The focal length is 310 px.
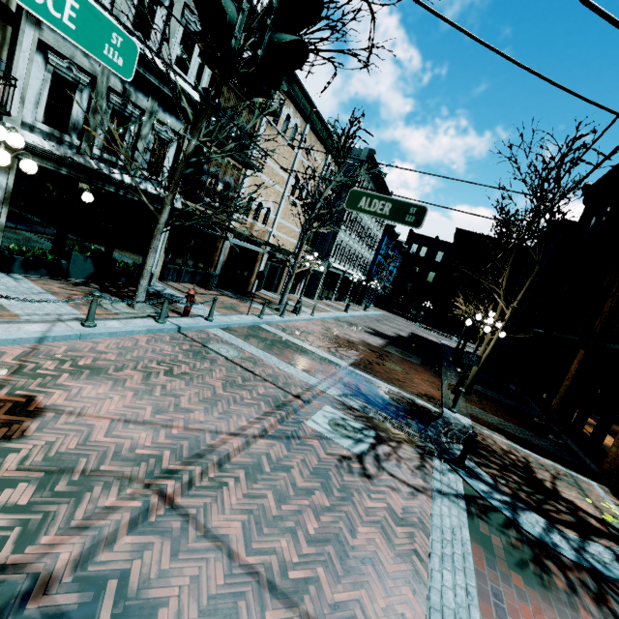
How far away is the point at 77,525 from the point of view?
3064 millimetres

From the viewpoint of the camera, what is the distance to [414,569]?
3959 millimetres

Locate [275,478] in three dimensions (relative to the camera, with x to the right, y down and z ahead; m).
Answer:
(-0.52, 2.54, 4.66)

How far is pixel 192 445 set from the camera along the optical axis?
4.73 metres

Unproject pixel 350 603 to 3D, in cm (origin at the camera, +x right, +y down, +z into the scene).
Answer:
(43, 310, 327)

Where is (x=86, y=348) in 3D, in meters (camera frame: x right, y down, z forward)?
(-4.59, 0.81, 6.38)

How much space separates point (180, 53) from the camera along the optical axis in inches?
429

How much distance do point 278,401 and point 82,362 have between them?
12.9 feet

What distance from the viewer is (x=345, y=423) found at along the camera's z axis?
718cm

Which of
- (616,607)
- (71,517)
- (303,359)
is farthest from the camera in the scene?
(303,359)

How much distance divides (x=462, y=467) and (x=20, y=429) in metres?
7.90

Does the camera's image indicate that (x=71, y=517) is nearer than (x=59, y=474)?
Yes

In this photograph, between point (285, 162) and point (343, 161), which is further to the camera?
point (285, 162)

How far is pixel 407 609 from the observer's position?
3.41 m

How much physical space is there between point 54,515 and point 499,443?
1029 cm

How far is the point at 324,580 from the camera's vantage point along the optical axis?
340 cm

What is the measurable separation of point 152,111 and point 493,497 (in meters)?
14.6

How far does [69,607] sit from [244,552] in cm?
154

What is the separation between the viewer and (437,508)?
5316 mm

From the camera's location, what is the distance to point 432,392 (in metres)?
12.5

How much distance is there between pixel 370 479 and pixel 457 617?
82.7 inches

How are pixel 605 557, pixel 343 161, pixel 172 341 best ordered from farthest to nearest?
pixel 343 161, pixel 172 341, pixel 605 557
